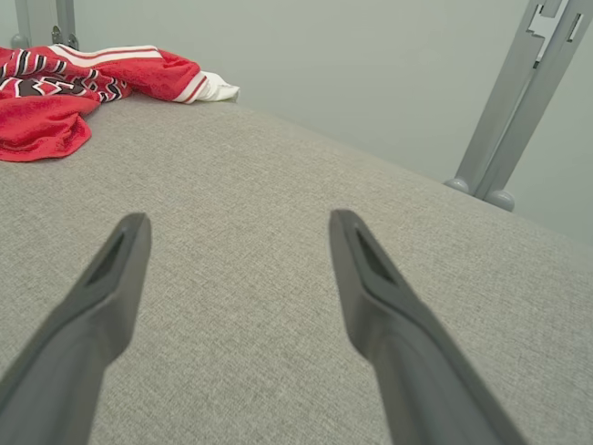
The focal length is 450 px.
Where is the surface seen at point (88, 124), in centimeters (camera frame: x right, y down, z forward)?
(-19.6, -9.2, 39.7)

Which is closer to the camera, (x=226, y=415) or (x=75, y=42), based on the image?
(x=226, y=415)

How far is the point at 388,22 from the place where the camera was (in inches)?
27.28

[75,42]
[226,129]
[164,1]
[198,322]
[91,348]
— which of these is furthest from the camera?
[75,42]

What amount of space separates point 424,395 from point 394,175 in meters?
0.39

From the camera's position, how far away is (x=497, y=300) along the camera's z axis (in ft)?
1.01

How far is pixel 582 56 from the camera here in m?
0.61

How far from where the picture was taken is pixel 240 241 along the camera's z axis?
0.30 meters

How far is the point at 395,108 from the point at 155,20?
55.0 cm

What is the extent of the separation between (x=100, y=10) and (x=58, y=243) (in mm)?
929

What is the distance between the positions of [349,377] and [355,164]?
24.6 cm

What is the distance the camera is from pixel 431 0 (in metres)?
0.65

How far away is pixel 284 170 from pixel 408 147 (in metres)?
0.43

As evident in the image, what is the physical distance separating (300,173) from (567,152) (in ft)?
1.52

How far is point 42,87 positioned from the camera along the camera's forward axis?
1.193 ft

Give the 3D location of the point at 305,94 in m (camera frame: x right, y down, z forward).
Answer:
(0.016, -0.232, 0.816)

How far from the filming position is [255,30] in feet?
2.65

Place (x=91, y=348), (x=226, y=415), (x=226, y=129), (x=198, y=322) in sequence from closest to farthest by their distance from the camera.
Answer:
(x=91, y=348) → (x=226, y=415) → (x=198, y=322) → (x=226, y=129)

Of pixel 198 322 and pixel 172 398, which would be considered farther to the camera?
pixel 198 322

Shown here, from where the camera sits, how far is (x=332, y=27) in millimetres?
739

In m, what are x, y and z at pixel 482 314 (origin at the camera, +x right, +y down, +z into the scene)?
(0.109, 0.054, 0.293)

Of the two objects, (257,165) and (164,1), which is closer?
(257,165)

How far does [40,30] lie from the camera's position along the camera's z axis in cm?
98.5
